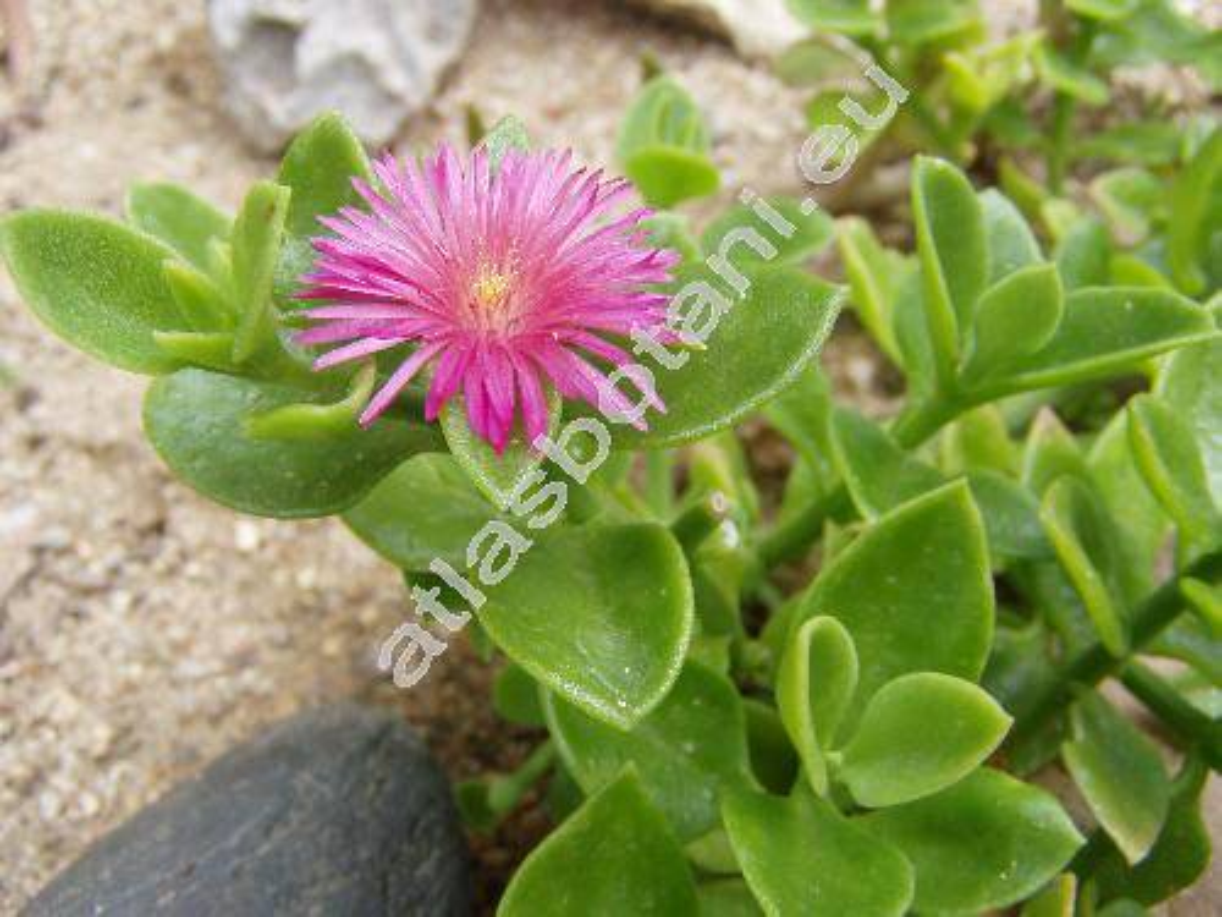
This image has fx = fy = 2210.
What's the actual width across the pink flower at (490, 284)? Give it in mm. 14 mm.
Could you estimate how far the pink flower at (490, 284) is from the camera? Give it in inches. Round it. 3 in.
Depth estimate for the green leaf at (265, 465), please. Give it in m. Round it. 0.09 m.
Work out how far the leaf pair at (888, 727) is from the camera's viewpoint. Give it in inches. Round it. 4 in.
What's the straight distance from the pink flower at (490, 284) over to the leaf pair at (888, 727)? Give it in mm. 25 mm.
